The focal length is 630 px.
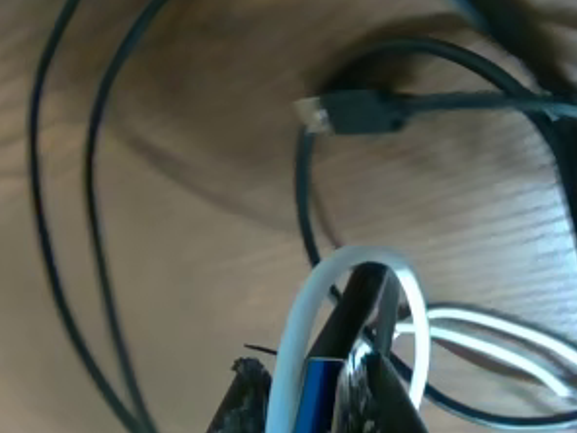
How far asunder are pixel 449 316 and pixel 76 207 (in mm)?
199

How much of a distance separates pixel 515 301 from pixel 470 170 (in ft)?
0.150

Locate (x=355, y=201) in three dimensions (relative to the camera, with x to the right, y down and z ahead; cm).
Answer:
(2.4, -0.5, 22.1)

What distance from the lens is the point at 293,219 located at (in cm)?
24.2

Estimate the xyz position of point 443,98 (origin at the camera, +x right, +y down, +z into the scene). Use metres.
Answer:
(0.046, -0.035, 0.186)

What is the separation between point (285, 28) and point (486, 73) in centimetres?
6.9

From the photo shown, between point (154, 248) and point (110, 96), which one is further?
point (154, 248)

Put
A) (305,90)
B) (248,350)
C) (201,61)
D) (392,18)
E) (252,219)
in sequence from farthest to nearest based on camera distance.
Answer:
1. (248,350)
2. (252,219)
3. (201,61)
4. (305,90)
5. (392,18)

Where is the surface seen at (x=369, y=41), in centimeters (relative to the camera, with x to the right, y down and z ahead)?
(2.5, -5.4, 19.2)

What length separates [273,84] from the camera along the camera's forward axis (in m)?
0.220

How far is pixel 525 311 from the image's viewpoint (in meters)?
0.201

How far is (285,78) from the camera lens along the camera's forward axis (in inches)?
8.50

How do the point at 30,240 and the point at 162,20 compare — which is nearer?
the point at 162,20

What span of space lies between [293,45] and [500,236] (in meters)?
0.091

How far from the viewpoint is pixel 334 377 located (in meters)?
0.087

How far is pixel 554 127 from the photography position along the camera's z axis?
17.1cm

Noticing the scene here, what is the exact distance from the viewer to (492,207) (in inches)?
7.57

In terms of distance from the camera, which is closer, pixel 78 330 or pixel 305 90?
pixel 305 90

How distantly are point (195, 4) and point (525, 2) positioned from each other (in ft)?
0.382

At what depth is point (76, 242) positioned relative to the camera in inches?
13.42

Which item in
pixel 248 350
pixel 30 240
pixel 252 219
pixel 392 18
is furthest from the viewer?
pixel 30 240

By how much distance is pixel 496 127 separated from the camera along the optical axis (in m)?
0.180

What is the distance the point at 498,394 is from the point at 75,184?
0.718 ft
